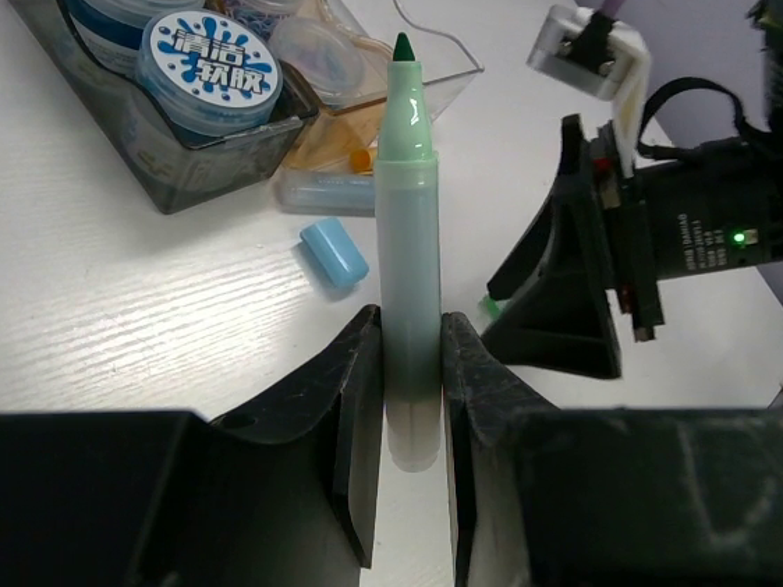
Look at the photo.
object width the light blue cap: 2.2 cm.
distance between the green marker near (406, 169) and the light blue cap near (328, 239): 20.8 cm.
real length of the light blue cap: 4.2 cm.
